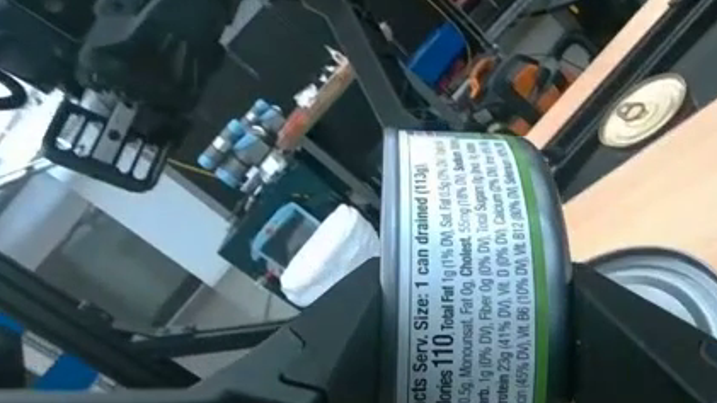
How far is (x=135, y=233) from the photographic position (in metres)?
5.02

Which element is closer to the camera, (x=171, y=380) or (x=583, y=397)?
(x=583, y=397)

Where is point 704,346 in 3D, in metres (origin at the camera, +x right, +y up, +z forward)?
(0.044, -0.019, 0.066)

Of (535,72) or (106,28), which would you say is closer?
(106,28)

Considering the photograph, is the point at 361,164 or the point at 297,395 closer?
the point at 297,395

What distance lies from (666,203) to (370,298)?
0.17 m

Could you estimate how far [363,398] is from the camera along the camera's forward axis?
0.253ft

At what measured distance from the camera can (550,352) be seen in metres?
0.09

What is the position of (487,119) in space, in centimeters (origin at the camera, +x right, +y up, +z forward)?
(51.3, 32.3, 212.6)

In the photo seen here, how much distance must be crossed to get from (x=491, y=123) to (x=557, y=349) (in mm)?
2127

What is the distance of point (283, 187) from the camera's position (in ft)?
8.83

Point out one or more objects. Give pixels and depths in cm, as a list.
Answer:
- red-labelled tin [690,301]: 12.6 cm
- green-labelled tin [469,337]: 8.6 cm

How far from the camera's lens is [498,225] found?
9.3 cm

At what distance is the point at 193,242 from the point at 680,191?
5.08 m

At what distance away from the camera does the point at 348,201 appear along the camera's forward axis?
2781mm

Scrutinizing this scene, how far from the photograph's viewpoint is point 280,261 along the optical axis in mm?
2671

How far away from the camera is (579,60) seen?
7.350ft

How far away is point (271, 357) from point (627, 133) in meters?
0.47
